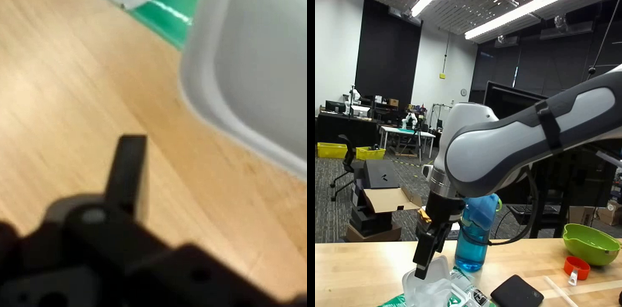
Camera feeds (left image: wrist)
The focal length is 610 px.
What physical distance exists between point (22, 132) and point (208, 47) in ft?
0.498

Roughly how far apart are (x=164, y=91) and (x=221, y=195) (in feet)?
0.194

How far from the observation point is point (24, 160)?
293 millimetres

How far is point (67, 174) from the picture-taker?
294 millimetres

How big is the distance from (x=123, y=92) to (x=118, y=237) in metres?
0.160

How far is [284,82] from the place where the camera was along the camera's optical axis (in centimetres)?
16.4

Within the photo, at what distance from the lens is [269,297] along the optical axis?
0.293ft

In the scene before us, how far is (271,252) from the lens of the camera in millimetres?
302

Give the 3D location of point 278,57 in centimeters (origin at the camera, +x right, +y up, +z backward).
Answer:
(3.5, 2.7, -16.8)

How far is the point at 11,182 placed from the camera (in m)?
0.300

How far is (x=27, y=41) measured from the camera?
26.0cm

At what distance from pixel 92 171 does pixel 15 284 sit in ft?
0.597

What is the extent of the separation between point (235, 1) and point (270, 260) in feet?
0.567

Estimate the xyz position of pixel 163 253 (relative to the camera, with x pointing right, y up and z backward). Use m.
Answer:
(0.002, -0.016, -0.100)

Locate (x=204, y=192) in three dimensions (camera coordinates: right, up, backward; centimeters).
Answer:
(2.4, -1.8, -28.9)

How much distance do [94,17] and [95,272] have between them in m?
0.162

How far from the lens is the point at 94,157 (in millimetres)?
287

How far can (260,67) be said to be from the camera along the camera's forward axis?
0.161 metres

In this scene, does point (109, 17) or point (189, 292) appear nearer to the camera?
point (189, 292)
